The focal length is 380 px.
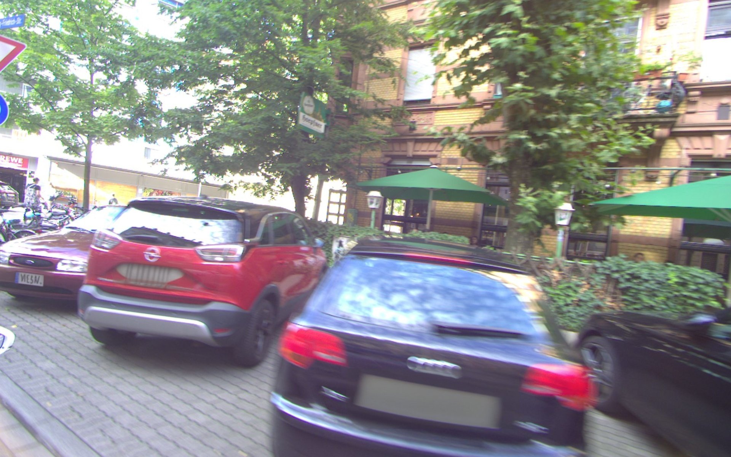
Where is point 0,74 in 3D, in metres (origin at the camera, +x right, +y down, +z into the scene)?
(-5.52, -2.38, 5.65)

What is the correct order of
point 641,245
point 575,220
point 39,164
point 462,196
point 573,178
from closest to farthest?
point 573,178, point 575,220, point 641,245, point 462,196, point 39,164

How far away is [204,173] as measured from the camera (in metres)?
10.1

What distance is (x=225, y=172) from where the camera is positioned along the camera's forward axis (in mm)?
9394

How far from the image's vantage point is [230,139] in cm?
803

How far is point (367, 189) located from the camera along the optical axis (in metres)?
10.8

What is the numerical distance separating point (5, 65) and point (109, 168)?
1006 inches

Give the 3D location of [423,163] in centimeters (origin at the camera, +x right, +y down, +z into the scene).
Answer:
(187, -239, 1244)

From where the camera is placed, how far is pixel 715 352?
93.9 inches

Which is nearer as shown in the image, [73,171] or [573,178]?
[573,178]

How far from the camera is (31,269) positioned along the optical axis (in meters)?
4.44

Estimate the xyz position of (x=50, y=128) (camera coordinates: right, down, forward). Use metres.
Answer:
(-9.75, -3.27, 11.56)

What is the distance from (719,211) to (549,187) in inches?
127

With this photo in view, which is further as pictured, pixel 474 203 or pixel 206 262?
pixel 474 203

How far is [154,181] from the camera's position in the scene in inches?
1194

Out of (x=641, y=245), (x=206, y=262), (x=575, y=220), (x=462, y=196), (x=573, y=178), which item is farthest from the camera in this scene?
(x=462, y=196)

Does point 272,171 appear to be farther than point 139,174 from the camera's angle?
No

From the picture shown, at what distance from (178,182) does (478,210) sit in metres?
27.9

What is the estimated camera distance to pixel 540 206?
7278 millimetres

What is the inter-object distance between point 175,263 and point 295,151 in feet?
19.7

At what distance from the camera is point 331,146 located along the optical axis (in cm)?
849

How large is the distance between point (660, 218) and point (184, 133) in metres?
11.5

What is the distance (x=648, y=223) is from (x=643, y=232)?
0.22 m
